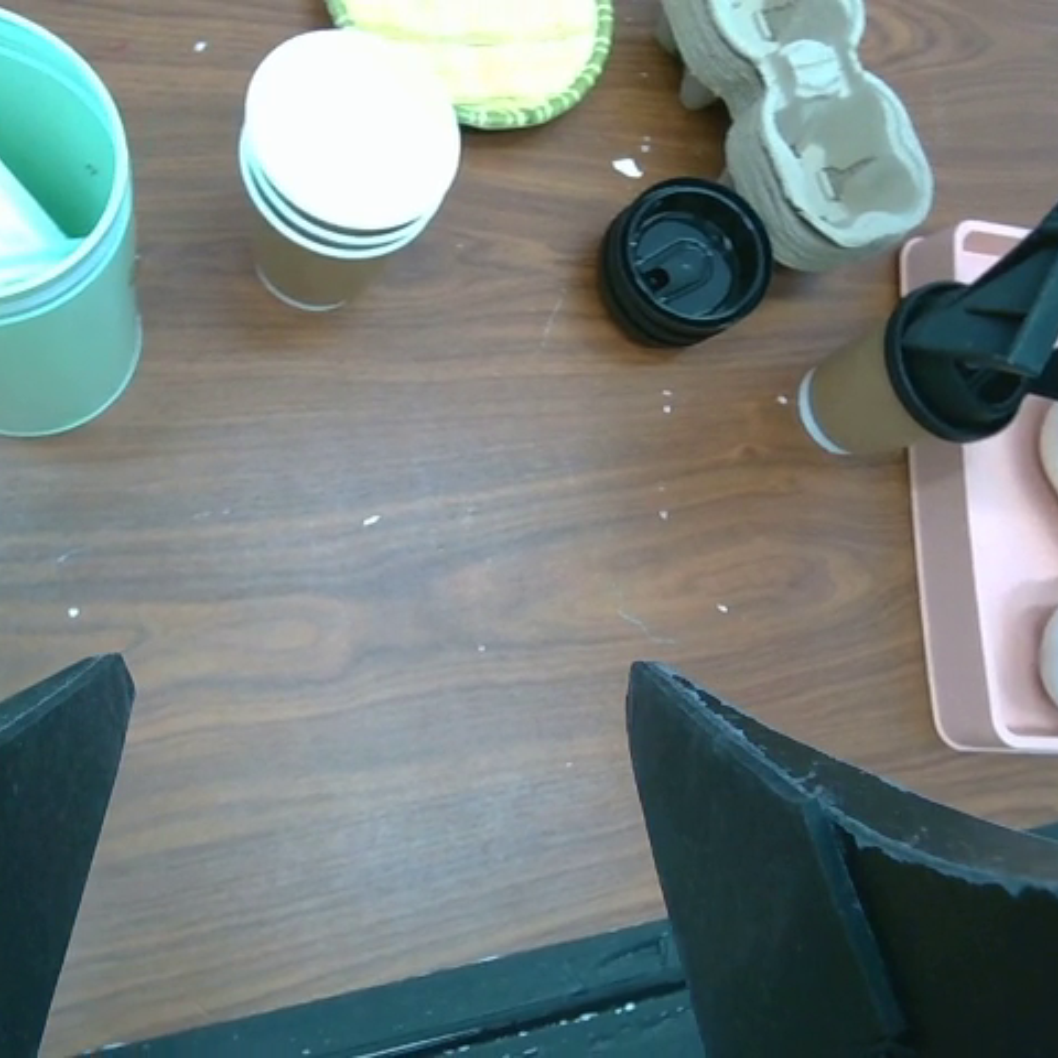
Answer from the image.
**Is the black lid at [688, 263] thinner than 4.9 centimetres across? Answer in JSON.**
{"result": false}

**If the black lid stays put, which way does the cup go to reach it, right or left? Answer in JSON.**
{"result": "right"}

